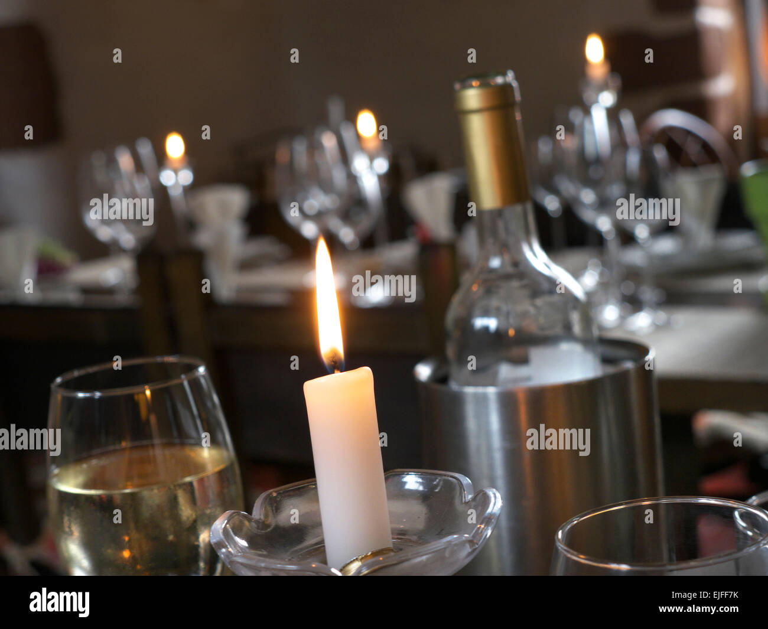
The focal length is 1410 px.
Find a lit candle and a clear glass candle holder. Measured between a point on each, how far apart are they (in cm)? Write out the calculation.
Lit candle: at (345, 439), depth ≈ 48.7 cm
Clear glass candle holder: at (413, 518), depth ≈ 53.0 cm
Offset across the image ≈ 4.1 cm
Depth offset = 53.0 - 48.7 = 4.3 cm
Straight-line distance = sqrt(offset across the image^2 + depth offset^2) = sqrt(4.1^2 + 4.3^2) = 5.9 cm
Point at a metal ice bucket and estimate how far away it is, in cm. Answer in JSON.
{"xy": [545, 473], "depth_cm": 59.4}
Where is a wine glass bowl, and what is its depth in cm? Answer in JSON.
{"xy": [140, 467], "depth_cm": 59.6}
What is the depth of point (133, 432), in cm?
59.8
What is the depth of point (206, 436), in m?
0.60
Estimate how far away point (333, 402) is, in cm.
48.5
